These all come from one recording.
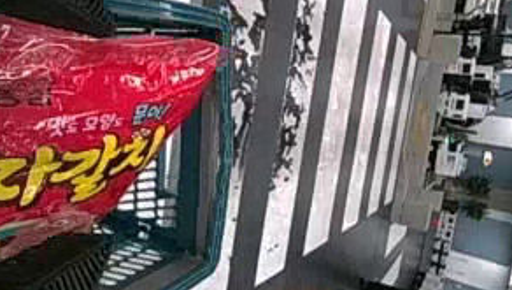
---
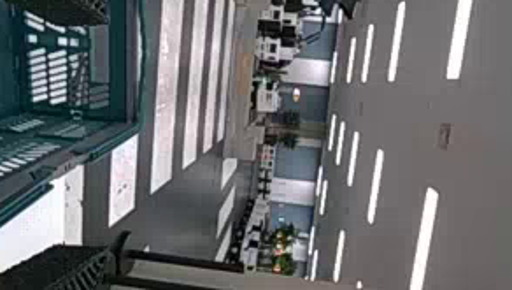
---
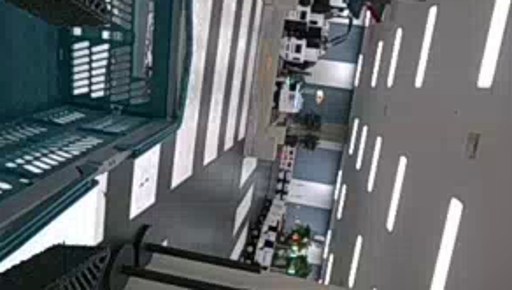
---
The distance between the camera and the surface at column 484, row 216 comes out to 3.34 metres.
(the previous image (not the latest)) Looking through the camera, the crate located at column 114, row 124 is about 0.45 metres away.
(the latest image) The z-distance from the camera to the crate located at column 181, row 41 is 0.42 metres.
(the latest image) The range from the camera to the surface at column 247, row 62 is 5.68 metres.
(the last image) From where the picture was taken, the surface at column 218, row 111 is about 4.41 metres away.
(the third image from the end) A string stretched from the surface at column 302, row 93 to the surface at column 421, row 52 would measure 3.95 metres.
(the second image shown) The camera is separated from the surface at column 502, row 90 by 2.94 metres.
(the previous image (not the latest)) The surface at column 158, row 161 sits 3.31 metres from the camera.
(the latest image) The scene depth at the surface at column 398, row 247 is 5.76 metres.
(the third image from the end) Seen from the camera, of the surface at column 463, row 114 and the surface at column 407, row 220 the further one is the surface at column 463, row 114.
